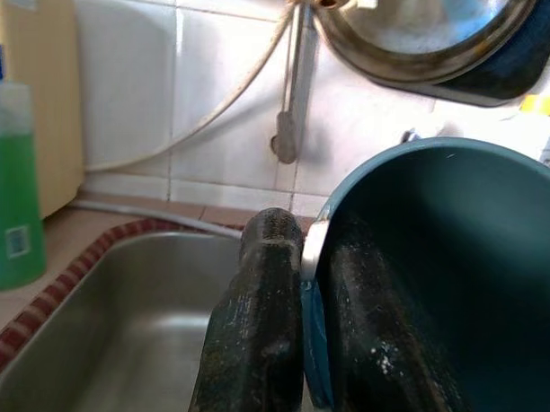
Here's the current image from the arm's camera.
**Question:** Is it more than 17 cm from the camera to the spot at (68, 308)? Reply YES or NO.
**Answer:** YES

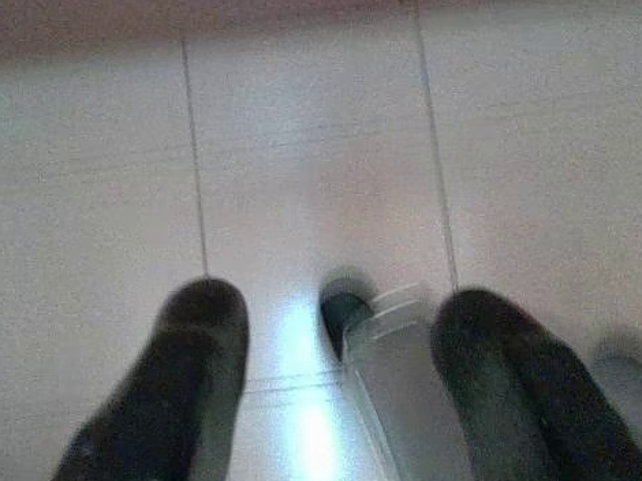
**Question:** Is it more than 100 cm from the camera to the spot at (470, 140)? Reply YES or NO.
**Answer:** NO

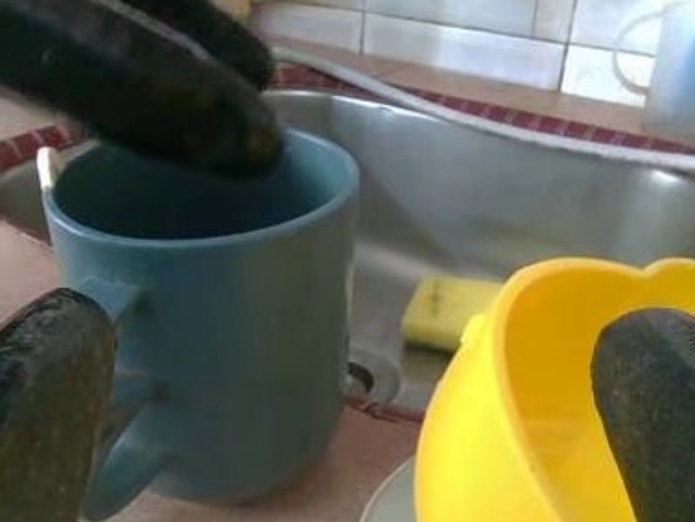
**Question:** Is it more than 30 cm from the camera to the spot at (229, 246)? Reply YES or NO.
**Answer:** NO

